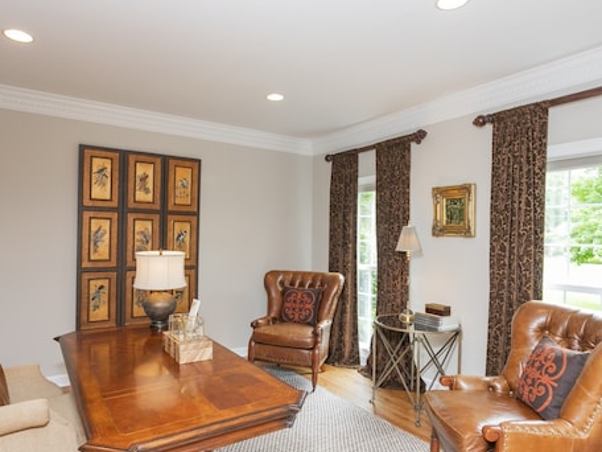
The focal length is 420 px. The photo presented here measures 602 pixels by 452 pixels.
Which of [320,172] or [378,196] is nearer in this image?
[378,196]

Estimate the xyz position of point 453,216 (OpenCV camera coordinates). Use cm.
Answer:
(129, -8, 359)

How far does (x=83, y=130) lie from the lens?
3819 mm

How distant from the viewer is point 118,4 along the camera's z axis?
2.16 metres

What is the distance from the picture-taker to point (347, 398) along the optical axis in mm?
3572

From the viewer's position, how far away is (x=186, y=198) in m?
4.35

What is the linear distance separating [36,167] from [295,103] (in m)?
2.36

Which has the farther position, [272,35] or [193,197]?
[193,197]

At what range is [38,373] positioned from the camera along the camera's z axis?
2.28 m

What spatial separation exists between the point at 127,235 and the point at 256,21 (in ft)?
8.21

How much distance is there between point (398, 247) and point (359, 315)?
51.3 inches

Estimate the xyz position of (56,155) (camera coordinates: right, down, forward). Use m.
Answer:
(-2.20, -0.63, 3.68)

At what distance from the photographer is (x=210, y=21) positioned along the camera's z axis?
2.35 m

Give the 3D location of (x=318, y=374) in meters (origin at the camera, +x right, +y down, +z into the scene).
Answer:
(0.17, 1.49, 4.15)

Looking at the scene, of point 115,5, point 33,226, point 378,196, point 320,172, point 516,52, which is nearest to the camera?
point 115,5

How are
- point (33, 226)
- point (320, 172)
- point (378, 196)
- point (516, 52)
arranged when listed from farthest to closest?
point (320, 172), point (378, 196), point (33, 226), point (516, 52)

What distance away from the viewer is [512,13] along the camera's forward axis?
2289 mm

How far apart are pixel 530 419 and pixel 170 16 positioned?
2.80 m

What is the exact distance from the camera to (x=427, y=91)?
138 inches

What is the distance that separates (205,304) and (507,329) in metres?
2.90

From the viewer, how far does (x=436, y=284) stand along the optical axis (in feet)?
12.2

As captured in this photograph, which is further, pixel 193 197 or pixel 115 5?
pixel 193 197

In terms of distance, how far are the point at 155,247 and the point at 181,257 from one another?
1539 millimetres
